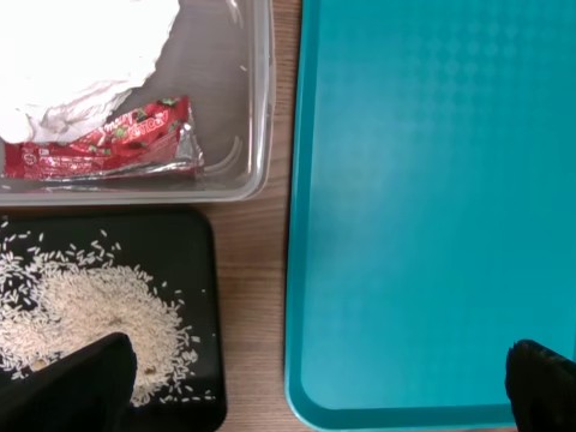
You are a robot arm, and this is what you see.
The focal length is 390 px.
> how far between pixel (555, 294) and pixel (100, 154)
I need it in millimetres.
approx. 419 mm
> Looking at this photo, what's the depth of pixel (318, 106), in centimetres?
approx. 33.0 cm
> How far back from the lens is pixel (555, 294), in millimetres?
approx. 355 mm
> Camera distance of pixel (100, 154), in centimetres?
approx. 29.8 cm
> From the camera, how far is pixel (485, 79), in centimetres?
approx. 33.2 cm
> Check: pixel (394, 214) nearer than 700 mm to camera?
yes
